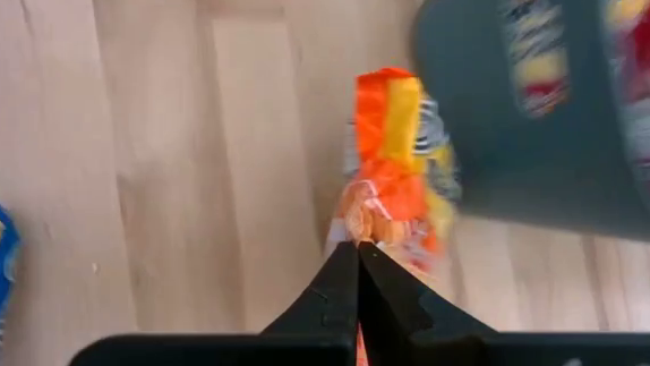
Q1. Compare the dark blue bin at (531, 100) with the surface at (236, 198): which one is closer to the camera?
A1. dark blue bin at (531, 100)

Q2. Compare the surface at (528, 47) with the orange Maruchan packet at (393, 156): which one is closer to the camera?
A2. orange Maruchan packet at (393, 156)

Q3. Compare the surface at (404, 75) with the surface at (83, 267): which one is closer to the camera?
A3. surface at (404, 75)

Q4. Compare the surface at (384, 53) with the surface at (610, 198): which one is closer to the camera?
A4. surface at (610, 198)

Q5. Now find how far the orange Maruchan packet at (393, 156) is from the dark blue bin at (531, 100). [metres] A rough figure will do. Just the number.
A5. 0.07

